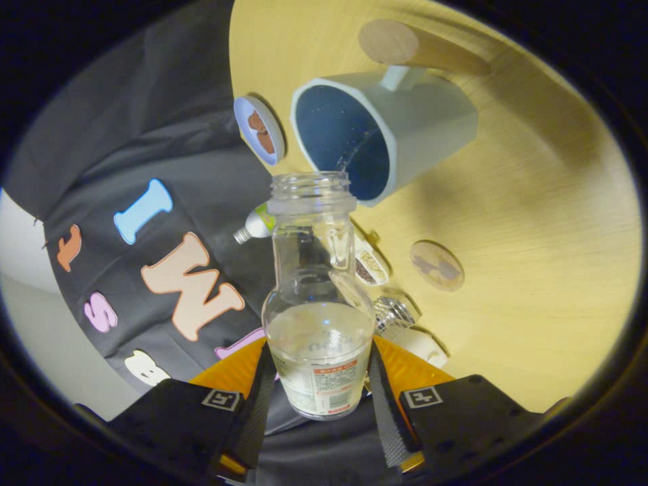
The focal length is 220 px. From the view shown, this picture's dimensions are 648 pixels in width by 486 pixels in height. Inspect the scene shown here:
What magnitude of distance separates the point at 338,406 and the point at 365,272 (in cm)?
30.5

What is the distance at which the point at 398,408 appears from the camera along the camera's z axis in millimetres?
58

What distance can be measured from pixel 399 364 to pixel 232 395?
3.32 inches

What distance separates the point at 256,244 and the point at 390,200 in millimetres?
567

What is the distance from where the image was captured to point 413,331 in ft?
1.323

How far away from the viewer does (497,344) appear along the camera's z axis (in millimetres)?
222

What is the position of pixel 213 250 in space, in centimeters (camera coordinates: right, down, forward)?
(-38.8, 2.5, 71.0)

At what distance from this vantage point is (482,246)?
0.619 feet

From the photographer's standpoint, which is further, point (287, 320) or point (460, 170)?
point (460, 170)

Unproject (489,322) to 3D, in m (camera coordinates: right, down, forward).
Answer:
(0.230, 0.123, 0.223)

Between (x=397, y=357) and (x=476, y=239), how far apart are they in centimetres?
16.8

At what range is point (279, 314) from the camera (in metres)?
0.101

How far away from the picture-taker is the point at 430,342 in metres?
0.363

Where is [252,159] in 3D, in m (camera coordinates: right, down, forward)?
(-0.268, -0.360, 0.746)

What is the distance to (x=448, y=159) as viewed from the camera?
0.166 metres

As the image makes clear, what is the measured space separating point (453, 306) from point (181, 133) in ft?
3.572

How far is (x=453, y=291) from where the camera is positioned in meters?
0.262

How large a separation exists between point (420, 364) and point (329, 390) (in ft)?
0.176

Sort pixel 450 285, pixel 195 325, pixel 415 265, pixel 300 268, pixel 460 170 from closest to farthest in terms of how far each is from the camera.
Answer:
1. pixel 300 268
2. pixel 460 170
3. pixel 450 285
4. pixel 415 265
5. pixel 195 325

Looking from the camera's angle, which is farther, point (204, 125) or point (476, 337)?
point (204, 125)

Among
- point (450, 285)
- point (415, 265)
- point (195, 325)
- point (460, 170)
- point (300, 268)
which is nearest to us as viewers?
point (300, 268)

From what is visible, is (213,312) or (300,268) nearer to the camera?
(300,268)

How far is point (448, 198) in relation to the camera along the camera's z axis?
0.641 ft
